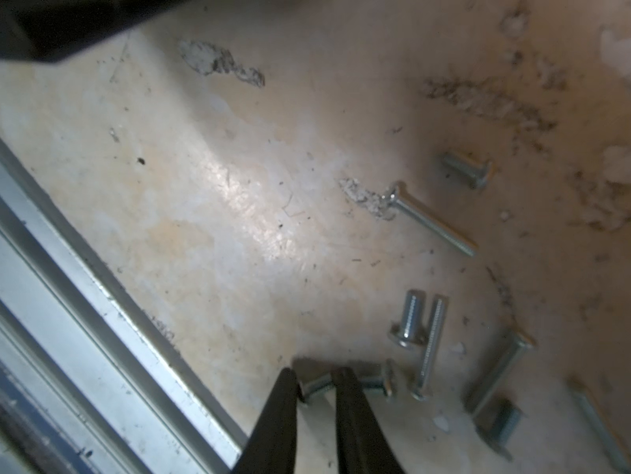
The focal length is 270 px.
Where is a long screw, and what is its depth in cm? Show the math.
Location: (419, 387)
Edges: (418, 399), (439, 294)
Apparent size = sqrt((439 - 418)^2 + (399 - 294)^2) = 107 px
True size ≈ 3.6 cm
Depth = focal length * true size / apparent size = 270 * 3.6 / 107 = 9.1 cm
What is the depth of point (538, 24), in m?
0.07
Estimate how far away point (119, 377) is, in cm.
10.6
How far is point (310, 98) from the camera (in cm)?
8.2
